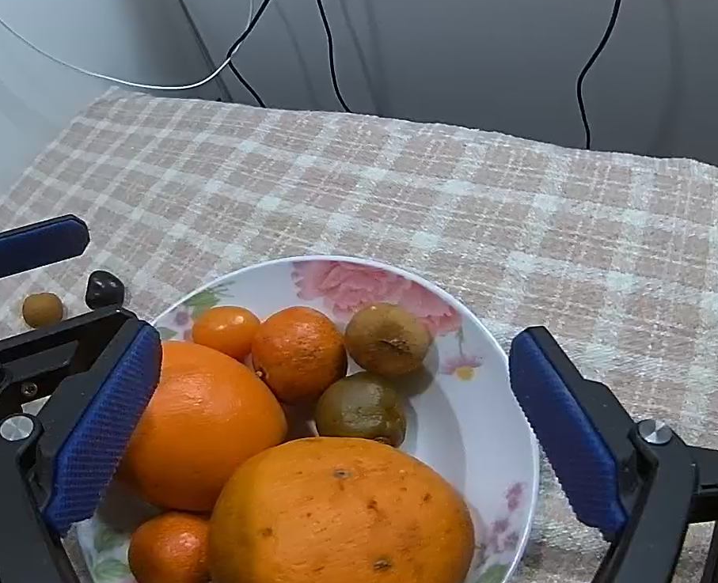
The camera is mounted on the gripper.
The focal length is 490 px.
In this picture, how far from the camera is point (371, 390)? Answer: Looks like 17.0 centimeters.
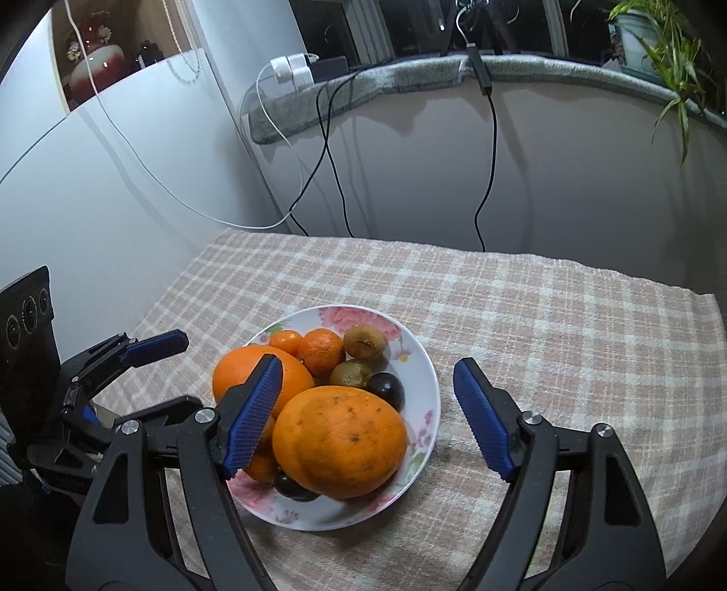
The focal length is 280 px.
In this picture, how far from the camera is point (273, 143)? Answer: Looks like 48.7 centimeters.
